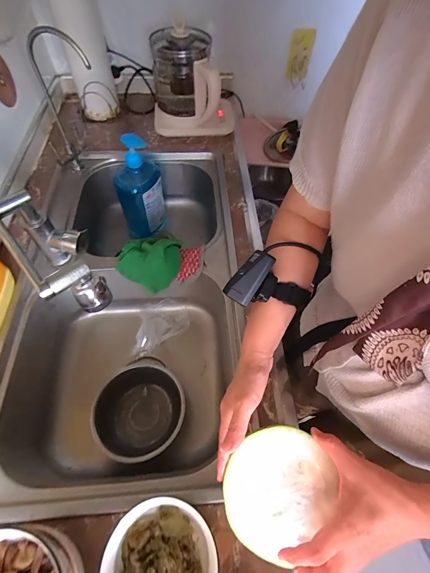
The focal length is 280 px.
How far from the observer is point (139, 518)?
1.115 ft

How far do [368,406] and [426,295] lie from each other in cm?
19.2

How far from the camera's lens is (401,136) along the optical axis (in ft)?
0.624

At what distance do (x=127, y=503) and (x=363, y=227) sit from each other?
438 mm

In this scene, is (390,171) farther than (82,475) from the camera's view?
No

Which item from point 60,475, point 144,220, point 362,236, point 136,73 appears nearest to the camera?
point 362,236

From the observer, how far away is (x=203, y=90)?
718mm

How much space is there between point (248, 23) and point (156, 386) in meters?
1.065

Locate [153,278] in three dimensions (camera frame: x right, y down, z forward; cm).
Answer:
(-12.3, -1.6, 56.5)

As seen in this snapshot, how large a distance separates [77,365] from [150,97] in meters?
0.871

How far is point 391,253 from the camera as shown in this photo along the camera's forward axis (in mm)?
225

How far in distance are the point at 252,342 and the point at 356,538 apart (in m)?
0.209

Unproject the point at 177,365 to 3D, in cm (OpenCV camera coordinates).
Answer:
(-8.6, 18.4, 65.1)

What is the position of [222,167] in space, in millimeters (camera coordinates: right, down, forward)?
(21, -321, 757)

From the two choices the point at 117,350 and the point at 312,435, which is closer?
the point at 312,435

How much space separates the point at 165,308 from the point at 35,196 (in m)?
0.409

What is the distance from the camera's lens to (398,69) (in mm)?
176

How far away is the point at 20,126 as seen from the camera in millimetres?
707

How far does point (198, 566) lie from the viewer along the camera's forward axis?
324mm

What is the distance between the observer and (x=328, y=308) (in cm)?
39.2

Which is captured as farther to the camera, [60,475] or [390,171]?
[60,475]

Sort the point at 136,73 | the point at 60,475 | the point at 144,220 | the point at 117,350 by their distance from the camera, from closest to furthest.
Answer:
1. the point at 60,475
2. the point at 117,350
3. the point at 144,220
4. the point at 136,73

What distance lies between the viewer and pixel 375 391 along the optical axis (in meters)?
0.330
